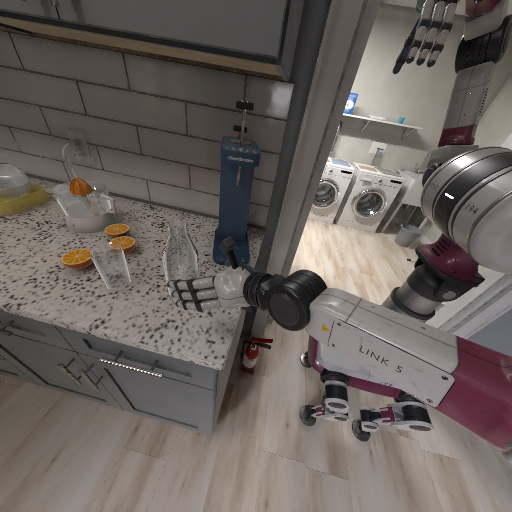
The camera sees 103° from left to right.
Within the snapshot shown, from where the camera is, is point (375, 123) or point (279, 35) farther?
point (375, 123)

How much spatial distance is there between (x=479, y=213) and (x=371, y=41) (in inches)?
133.04

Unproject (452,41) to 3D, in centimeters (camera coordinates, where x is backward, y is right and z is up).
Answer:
(-234.7, 229.8, 250.9)

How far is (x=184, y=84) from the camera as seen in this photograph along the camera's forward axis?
686 mm

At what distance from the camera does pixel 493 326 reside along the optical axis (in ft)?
3.449

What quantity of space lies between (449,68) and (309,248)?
279.1cm

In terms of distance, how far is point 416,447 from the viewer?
3.709 feet

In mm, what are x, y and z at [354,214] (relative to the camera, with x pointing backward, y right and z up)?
(-3089, 1517, 639)

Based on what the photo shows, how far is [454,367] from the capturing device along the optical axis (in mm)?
171

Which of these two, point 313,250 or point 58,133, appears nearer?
point 58,133

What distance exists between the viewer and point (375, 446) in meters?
1.107

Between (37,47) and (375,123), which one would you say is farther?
(375,123)

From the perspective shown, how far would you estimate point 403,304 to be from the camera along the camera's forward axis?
717 mm

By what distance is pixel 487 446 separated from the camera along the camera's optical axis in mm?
1184

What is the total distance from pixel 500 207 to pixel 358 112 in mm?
3304

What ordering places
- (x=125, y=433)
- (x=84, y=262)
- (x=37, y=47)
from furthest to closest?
(x=125, y=433)
(x=37, y=47)
(x=84, y=262)

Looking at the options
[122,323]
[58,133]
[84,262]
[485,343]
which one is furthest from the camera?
[485,343]

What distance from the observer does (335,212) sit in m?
3.106

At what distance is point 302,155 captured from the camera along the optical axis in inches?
28.96

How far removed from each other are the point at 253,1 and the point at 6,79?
1094 millimetres

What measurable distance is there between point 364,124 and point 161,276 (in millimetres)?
3535

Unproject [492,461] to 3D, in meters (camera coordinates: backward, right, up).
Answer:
(-1.131, 1.334, -1.159)

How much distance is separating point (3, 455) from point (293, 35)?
190.9 cm
